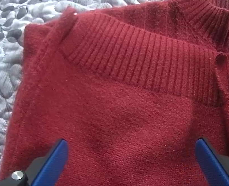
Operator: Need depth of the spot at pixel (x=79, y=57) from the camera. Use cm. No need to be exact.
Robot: About 16 centimetres.
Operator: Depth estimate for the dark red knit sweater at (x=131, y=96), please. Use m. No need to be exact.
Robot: Somewhere near 0.15 metres.
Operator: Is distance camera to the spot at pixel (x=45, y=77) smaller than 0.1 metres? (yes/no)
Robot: no
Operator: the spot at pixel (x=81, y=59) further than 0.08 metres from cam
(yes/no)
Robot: yes
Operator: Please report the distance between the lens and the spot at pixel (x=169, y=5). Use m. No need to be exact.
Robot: Roughly 0.18 metres.
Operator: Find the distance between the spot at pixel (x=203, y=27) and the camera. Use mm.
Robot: It's 181 millimetres away.
